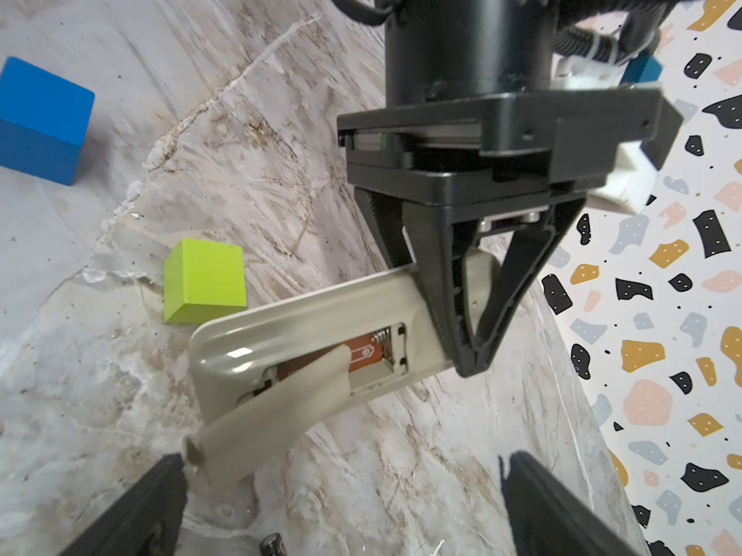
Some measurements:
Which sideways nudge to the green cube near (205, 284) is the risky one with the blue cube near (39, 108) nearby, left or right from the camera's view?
Left.
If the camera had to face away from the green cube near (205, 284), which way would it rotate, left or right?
Right.
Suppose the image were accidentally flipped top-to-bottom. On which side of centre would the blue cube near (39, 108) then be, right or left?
Left.
